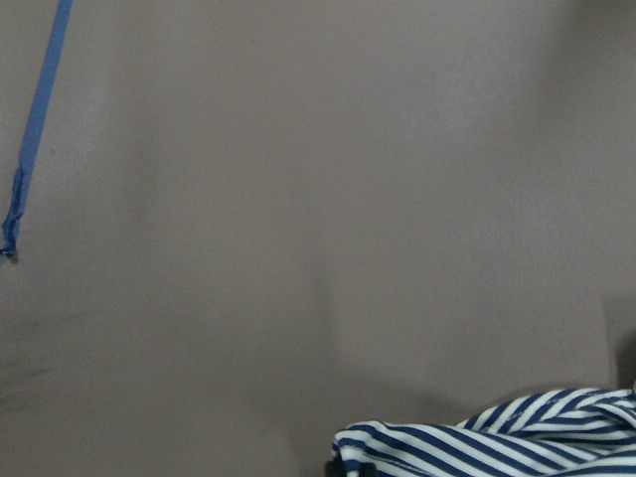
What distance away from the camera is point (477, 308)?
22.6cm

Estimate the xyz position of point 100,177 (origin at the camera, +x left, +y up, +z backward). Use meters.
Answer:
(0.119, 0.035, -0.252)

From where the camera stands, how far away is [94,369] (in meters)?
0.218

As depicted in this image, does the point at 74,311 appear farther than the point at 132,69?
No

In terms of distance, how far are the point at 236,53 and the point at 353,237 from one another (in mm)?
137

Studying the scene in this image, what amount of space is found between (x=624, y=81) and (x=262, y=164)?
21.8cm

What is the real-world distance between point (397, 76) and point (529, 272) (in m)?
0.135

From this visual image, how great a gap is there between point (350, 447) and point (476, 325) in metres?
0.085

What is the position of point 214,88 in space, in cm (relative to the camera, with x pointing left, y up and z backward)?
(6.1, 8.9, -27.1)

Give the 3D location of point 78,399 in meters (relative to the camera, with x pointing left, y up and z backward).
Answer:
(0.111, -0.074, -0.214)

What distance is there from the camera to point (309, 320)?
225mm

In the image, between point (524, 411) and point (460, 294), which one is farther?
point (460, 294)

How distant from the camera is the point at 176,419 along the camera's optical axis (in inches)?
8.28

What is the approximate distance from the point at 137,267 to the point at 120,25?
0.161 meters

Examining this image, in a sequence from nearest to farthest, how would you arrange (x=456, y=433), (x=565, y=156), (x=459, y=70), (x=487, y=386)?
(x=456, y=433)
(x=487, y=386)
(x=565, y=156)
(x=459, y=70)

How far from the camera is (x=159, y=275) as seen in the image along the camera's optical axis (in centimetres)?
23.3

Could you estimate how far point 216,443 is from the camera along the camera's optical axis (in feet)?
0.678

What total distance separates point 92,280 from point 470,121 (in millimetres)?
220

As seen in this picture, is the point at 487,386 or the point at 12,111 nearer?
the point at 487,386

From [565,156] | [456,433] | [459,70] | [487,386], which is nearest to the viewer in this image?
[456,433]

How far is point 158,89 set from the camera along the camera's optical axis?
0.271m

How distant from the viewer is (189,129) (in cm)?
26.2

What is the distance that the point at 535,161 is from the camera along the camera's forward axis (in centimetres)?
25.3
